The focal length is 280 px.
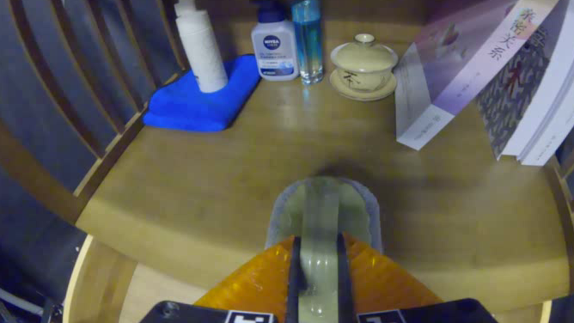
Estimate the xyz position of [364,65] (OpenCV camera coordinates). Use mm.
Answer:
(86, -122, 284)

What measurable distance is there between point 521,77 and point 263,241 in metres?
0.30

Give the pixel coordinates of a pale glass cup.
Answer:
(320,228)

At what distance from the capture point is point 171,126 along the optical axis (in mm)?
336

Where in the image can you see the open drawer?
[121, 295]

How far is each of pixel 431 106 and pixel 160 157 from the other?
299mm

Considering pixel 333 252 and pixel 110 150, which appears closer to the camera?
pixel 333 252

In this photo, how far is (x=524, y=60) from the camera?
16.7 centimetres

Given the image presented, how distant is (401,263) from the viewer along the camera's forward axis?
19.8cm

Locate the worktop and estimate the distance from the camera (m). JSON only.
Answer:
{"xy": [241, 167], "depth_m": 0.285}

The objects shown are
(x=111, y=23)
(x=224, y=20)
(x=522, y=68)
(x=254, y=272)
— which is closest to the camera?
(x=254, y=272)

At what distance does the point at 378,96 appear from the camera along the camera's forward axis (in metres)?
0.32

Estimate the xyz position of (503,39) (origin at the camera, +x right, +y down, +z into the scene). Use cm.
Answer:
(15.5, -9.6, 13.4)

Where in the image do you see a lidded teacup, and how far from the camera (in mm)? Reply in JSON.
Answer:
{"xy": [363, 64], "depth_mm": 284}

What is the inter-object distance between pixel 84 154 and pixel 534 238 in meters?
0.50

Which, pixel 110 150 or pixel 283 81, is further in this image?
pixel 283 81

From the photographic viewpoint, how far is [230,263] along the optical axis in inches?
8.63

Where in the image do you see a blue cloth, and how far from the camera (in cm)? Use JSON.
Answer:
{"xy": [200, 102], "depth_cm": 33.4}

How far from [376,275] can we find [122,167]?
31.7 centimetres

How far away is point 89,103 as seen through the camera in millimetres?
273

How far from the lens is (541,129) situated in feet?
0.60

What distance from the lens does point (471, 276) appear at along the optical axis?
0.17 meters
